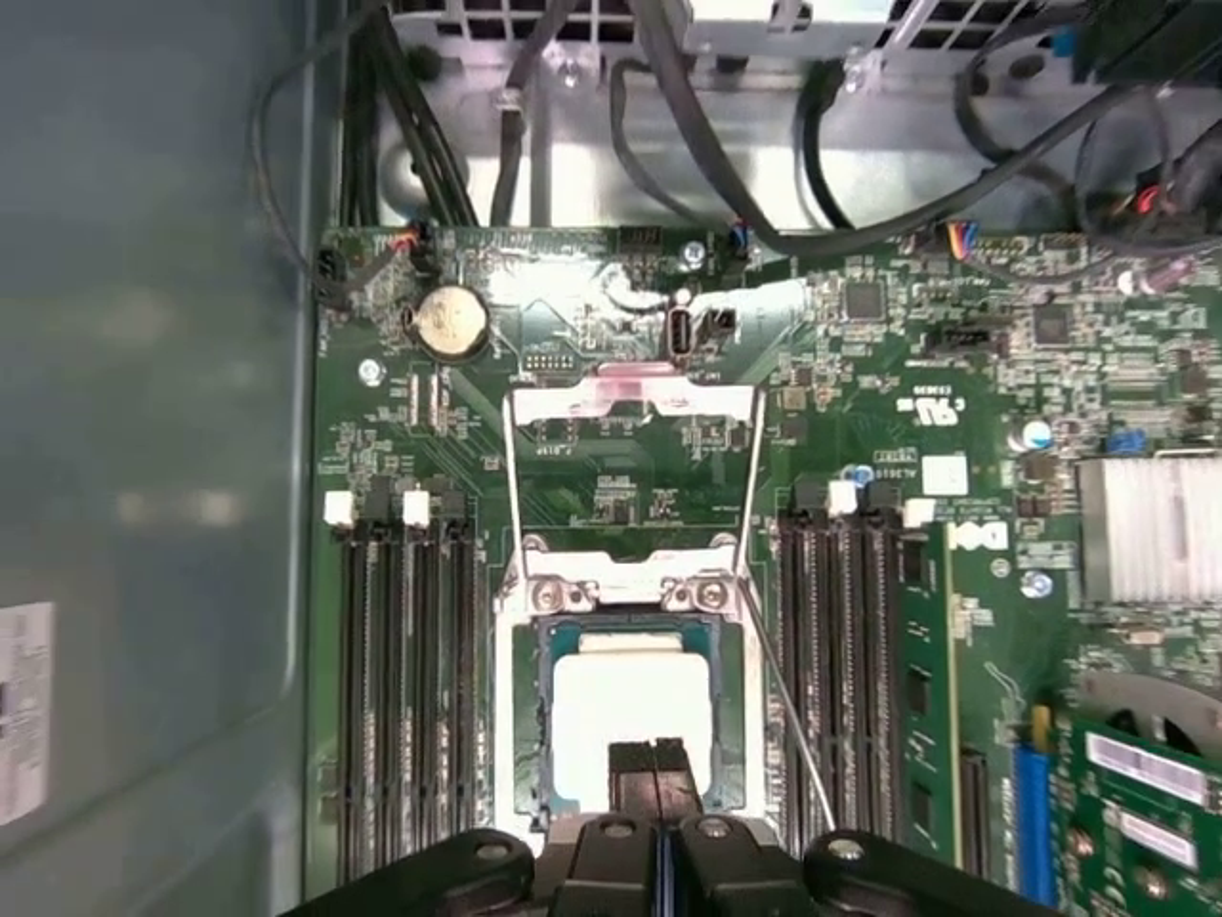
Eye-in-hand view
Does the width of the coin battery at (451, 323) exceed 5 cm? Nope
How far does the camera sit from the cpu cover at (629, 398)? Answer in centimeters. 22.2 cm
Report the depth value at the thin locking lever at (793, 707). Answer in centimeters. 21.4 cm
